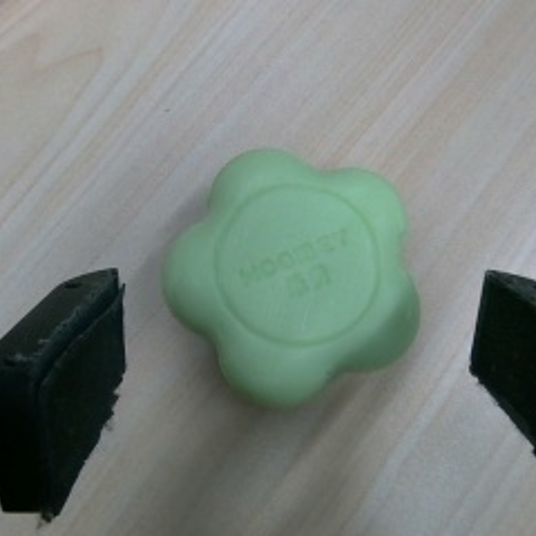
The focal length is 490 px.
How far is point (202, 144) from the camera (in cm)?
15.8
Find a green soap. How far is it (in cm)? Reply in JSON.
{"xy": [291, 284], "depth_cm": 11.3}
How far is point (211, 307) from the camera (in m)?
0.113
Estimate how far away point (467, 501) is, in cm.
13.8
